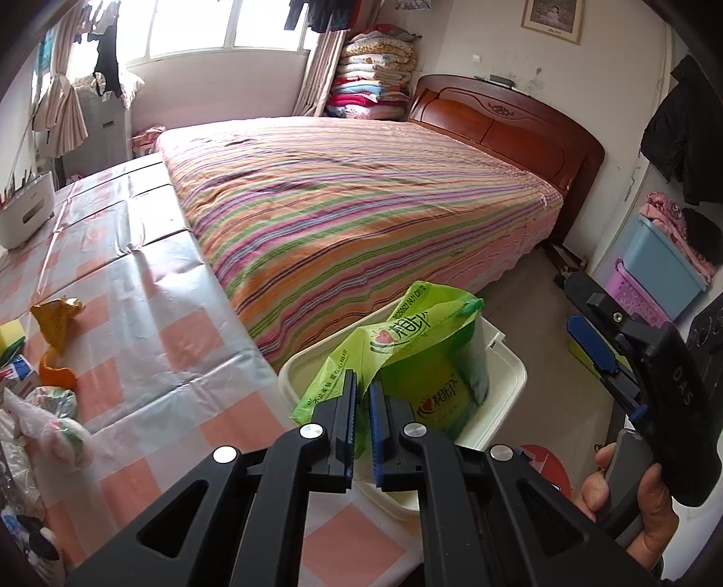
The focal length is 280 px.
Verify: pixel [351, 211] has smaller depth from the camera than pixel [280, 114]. yes
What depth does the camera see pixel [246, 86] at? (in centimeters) 181.6 cm
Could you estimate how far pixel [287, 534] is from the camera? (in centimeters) 4.0 cm
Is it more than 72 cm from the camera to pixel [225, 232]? no
